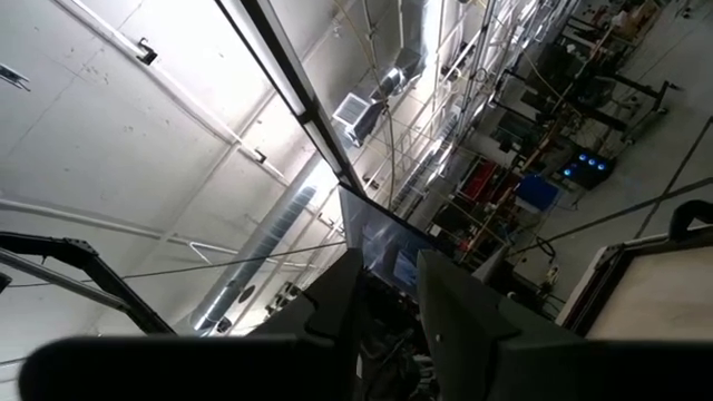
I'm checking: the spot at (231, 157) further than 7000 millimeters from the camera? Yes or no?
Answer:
No.
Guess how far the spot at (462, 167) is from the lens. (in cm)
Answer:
541.7 centimeters.
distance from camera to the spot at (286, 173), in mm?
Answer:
4003 millimeters.
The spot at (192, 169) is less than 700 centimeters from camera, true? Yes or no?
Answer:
Yes.
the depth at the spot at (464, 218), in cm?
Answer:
524.3 centimeters.
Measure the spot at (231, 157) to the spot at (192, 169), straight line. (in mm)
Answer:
377 millimeters.
